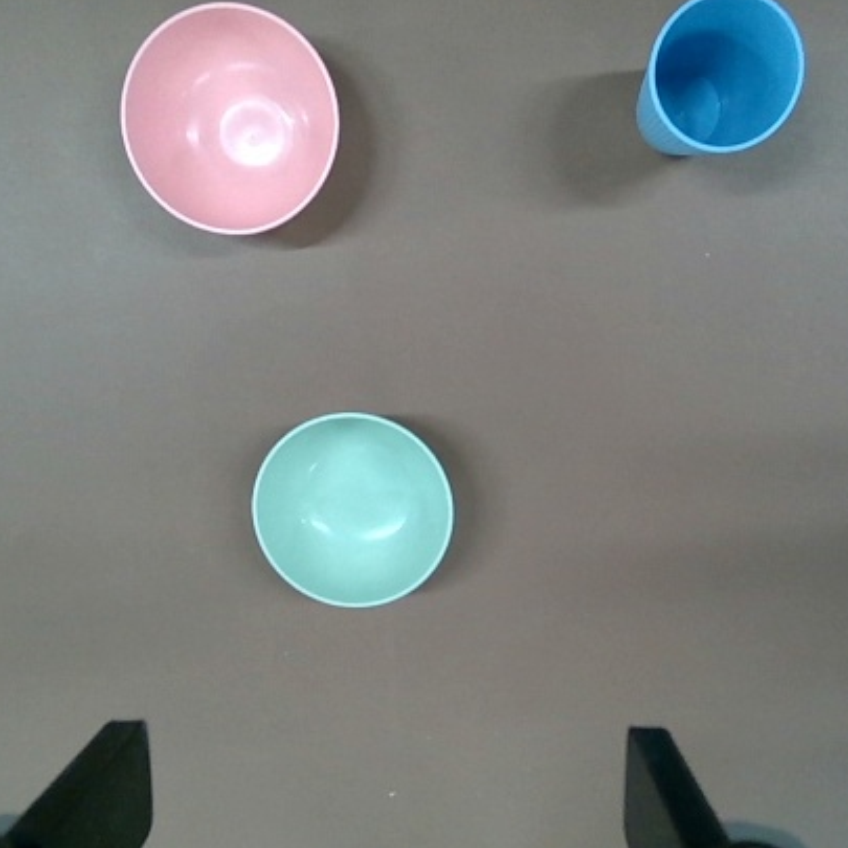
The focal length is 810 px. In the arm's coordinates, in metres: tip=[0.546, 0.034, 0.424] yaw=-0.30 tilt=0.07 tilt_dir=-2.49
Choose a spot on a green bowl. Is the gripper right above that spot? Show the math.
Green bowl: pixel (352, 499)
Where the gripper would land: (453, 427)
Offset right in the image ~ -0.075 m
Offset up in the image ~ -0.052 m
Image right, in the arm's axes = (cos(yaw), sin(yaw)) = (cos(-0.30), sin(-0.30)) = (0.955, -0.296)
Image up, in the arm's axes = (-sin(yaw), cos(yaw)) = (0.296, 0.955)
Move = offset right * image right + offset up * image up = -0.075 * (0.955, -0.296) + (-0.052) * (0.296, 0.955) = (-0.087, -0.027) m
New position = tip + move = (0.546, 0.034) + (-0.087, -0.027) = (0.459, 0.007) m
Length of the move = sqrt((-0.087)**2 + (-0.027)**2) = 0.091 m
Lined up (within 0.02 m)? 0.091 >= 0.02, so no
